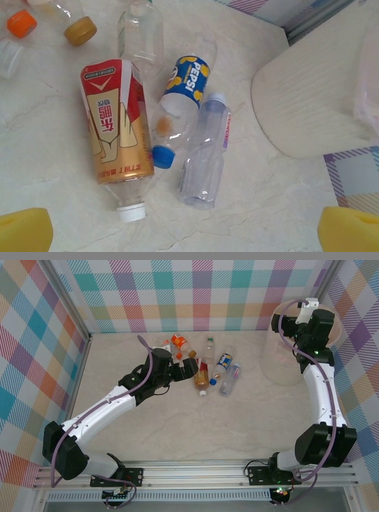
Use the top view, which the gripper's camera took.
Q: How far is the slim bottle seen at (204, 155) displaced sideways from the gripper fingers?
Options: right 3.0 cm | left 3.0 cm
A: right 3.0 cm
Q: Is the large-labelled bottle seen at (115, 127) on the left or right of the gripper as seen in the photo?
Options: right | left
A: left
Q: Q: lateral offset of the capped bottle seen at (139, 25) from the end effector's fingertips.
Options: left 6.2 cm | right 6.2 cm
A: left 6.2 cm
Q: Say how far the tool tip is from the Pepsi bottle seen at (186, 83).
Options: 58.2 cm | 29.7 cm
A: 29.7 cm
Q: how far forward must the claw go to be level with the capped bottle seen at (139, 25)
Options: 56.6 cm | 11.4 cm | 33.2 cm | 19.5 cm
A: 33.2 cm
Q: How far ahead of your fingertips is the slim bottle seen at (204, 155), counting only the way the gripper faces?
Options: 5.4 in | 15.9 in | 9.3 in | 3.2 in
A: 9.3 in
